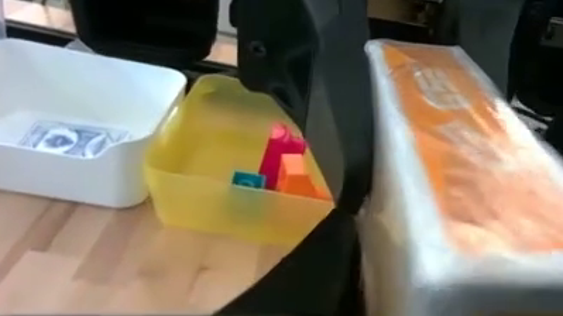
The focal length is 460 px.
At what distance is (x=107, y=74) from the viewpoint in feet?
1.66

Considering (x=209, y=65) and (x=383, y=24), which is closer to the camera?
(x=383, y=24)

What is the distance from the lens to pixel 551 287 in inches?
1.66

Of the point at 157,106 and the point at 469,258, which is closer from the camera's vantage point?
the point at 469,258

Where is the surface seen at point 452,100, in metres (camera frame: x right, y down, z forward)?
(0.029, -0.010, 0.074)

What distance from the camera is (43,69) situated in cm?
51.1

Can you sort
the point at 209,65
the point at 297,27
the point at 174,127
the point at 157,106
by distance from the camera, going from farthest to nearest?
the point at 209,65 → the point at 157,106 → the point at 174,127 → the point at 297,27

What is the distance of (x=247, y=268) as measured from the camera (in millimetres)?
403

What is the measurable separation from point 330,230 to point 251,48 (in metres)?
0.07

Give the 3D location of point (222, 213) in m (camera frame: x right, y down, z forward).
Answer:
(-0.049, 0.048, 0.412)

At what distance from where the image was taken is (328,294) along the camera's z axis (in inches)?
2.54

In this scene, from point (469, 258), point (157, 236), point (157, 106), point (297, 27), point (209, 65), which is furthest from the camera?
point (209, 65)

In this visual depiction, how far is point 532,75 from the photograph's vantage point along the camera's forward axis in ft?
0.49

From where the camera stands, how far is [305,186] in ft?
1.37

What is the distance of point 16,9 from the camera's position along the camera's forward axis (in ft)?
2.42

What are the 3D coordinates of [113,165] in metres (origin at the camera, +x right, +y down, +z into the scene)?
(-0.138, 0.006, 0.408)

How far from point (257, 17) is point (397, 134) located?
0.07m

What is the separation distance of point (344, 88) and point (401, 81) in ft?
0.04

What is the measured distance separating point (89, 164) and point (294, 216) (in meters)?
0.17

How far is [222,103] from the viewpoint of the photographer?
0.57m

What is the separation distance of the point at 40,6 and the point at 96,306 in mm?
587

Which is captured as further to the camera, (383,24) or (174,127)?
(174,127)
